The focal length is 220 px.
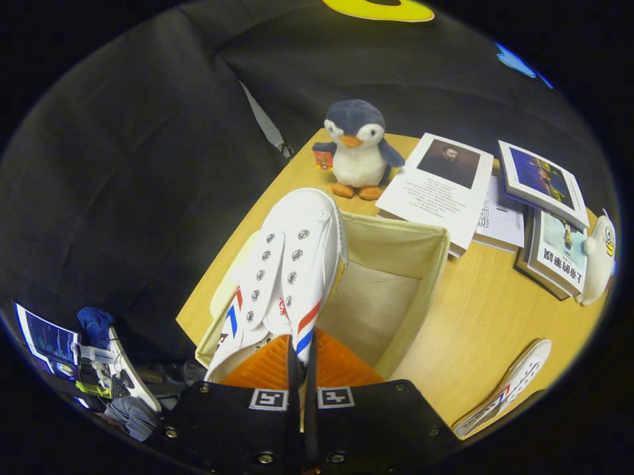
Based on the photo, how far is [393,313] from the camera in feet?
1.019

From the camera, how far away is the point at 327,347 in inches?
4.29

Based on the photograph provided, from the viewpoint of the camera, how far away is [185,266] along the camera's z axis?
805 millimetres

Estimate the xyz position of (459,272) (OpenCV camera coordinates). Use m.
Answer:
(0.247, 0.065, 0.310)

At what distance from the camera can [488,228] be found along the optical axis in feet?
0.969

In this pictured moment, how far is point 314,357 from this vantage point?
96 mm

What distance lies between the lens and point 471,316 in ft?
0.862

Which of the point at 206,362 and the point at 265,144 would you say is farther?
the point at 265,144

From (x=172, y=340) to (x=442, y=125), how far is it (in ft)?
4.963

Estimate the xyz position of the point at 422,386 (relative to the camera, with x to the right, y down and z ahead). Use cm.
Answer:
(17.1, 26.2, 22.7)

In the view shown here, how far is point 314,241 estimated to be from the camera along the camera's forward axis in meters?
0.137

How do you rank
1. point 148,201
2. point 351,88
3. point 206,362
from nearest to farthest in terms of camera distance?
1. point 206,362
2. point 351,88
3. point 148,201

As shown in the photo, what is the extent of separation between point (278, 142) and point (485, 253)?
93.9 centimetres

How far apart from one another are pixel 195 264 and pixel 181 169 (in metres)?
0.473

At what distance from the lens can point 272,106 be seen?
28.39 inches

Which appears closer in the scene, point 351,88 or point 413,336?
point 413,336

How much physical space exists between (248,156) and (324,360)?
0.914 meters

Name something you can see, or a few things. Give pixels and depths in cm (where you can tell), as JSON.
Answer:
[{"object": "small white plush", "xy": [598, 257]}, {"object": "storage box", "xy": [401, 264], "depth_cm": 29.7}, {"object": "plush penguin", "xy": [358, 148], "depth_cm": 33.5}, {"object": "white shoe", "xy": [289, 264], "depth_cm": 13.8}, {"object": "wooden worktop", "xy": [481, 323]}]
